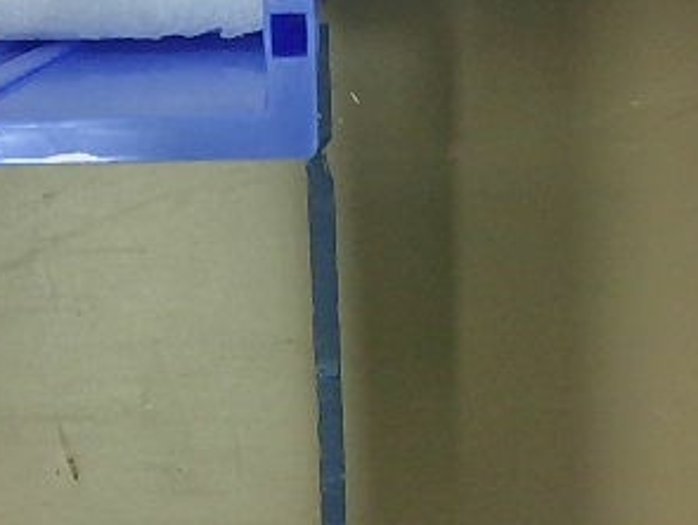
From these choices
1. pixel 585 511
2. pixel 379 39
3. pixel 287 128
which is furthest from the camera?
pixel 585 511

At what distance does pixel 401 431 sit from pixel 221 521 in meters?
0.08

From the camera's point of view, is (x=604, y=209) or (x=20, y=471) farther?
(x=20, y=471)

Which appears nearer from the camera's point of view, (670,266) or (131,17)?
(131,17)

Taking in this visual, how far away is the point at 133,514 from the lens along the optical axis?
0.45 m

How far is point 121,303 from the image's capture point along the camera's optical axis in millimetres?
418

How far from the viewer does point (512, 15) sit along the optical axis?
0.39 metres

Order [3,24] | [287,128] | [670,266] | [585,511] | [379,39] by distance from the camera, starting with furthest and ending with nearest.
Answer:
[585,511] > [670,266] > [379,39] > [3,24] > [287,128]

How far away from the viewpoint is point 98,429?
1.424 ft

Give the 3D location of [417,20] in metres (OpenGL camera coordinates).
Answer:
(0.024, 0.086, -0.387)

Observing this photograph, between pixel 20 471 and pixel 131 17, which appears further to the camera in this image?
pixel 20 471

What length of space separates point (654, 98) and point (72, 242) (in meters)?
0.22

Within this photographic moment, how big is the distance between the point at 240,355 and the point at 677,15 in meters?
0.20

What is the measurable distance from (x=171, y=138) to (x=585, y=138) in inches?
7.66

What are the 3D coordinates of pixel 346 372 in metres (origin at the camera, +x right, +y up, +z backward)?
(-0.001, -0.042, -0.428)

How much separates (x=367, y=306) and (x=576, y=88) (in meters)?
0.11

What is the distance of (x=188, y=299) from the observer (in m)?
0.42

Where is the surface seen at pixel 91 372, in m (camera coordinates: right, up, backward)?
(-0.100, -0.043, -0.427)

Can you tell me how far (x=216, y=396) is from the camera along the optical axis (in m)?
0.43

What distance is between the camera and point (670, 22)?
1.277 ft

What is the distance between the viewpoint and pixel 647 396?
43.4 centimetres

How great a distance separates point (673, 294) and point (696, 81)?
0.08 metres

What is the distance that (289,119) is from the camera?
10.09 inches
